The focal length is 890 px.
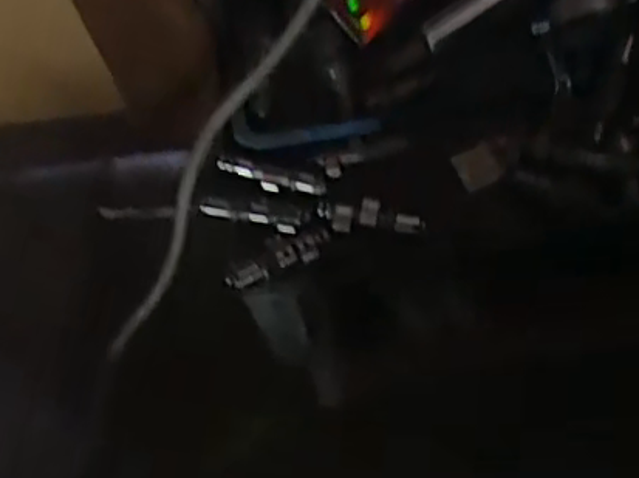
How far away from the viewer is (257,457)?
1092 mm

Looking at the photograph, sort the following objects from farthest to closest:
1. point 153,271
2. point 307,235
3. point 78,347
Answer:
point 153,271, point 78,347, point 307,235

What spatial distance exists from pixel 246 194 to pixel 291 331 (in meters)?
0.167

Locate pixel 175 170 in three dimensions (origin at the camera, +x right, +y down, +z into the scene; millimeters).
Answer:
(-171, -81, 1090)

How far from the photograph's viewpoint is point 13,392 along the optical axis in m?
1.081

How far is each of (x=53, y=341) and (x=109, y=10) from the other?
394 mm

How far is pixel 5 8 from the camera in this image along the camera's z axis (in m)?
0.870

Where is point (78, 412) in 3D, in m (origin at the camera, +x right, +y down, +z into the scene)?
(-0.288, 0.208, 1.084)

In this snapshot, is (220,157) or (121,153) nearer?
(220,157)

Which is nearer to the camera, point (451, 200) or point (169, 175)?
point (451, 200)

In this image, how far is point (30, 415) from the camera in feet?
3.602

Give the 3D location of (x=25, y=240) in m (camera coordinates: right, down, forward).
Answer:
(-0.366, 0.003, 1.147)

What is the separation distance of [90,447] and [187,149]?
38.2 cm

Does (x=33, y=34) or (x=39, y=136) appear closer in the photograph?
(x=33, y=34)

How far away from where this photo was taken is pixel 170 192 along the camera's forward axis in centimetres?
111.0

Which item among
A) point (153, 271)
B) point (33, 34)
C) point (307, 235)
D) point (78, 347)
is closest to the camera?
point (307, 235)

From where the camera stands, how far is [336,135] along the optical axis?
59.7cm

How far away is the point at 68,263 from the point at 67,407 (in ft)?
0.630

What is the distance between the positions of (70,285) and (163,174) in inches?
8.49

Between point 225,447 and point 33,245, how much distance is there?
13.83 inches

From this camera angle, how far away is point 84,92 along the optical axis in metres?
0.988

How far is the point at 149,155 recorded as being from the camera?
3.526 ft

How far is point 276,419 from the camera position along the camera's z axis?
106.8 centimetres
